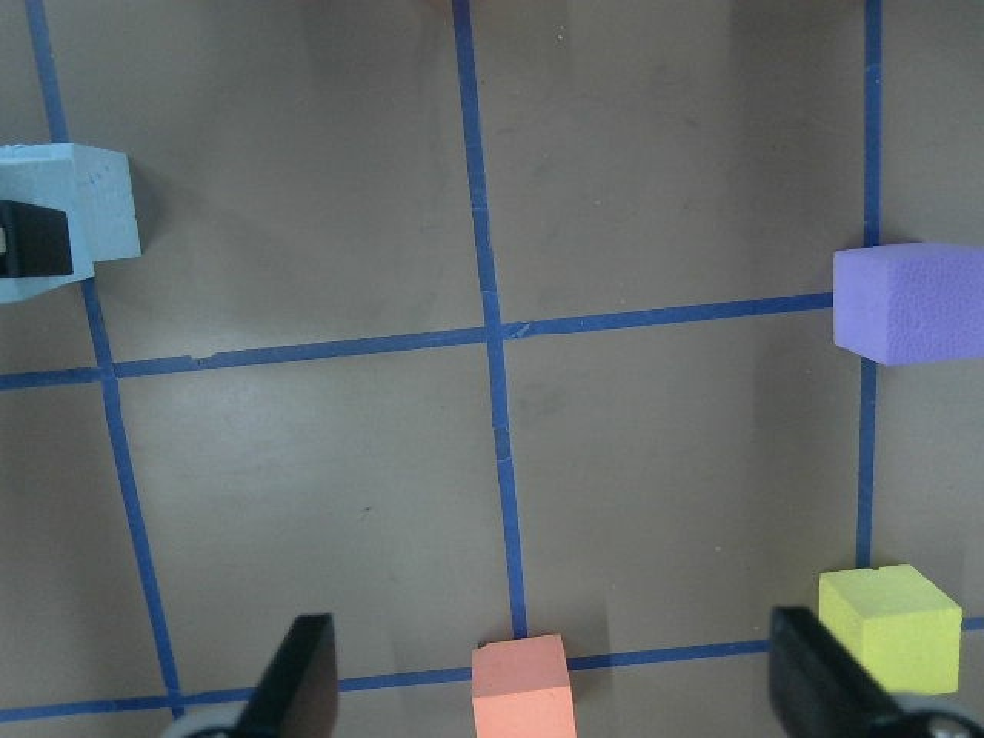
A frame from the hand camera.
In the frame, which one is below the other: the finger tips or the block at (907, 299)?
the finger tips
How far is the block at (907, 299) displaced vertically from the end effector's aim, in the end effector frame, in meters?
0.070 up
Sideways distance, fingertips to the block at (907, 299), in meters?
0.208 right
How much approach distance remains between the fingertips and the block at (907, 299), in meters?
0.231
